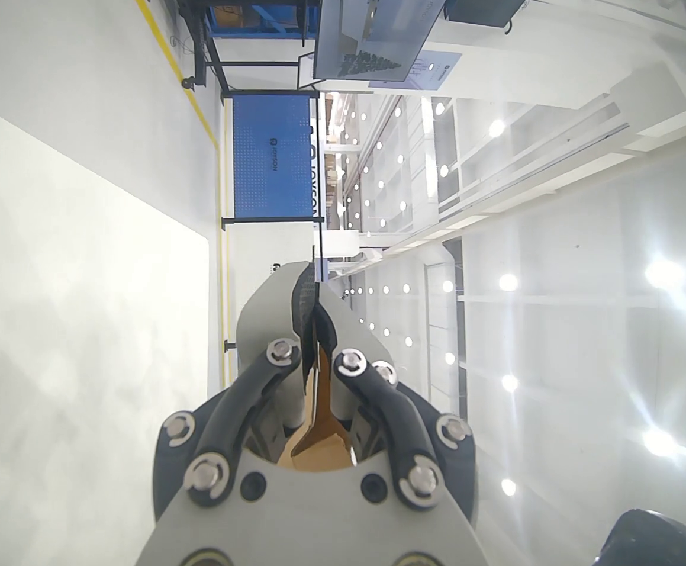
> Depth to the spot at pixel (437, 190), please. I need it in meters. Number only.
5.613
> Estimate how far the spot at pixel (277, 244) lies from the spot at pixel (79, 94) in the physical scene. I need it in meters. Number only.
2.265
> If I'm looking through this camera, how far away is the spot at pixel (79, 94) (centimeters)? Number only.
98.3
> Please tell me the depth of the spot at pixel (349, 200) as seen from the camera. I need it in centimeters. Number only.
681.6
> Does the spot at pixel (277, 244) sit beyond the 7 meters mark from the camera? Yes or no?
no
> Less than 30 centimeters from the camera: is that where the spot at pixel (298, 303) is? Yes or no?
yes
